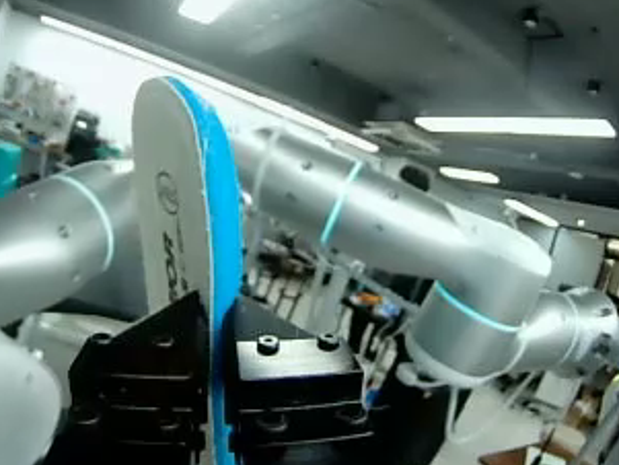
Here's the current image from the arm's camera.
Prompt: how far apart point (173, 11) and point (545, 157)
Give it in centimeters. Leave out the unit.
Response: 455.4

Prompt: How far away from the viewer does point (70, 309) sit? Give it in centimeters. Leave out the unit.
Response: 122.1

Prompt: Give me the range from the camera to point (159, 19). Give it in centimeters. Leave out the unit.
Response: 381.7

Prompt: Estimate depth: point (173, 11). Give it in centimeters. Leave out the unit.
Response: 385.5

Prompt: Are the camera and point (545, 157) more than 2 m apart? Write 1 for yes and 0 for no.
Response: 1

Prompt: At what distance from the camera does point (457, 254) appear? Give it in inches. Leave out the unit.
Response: 18.4

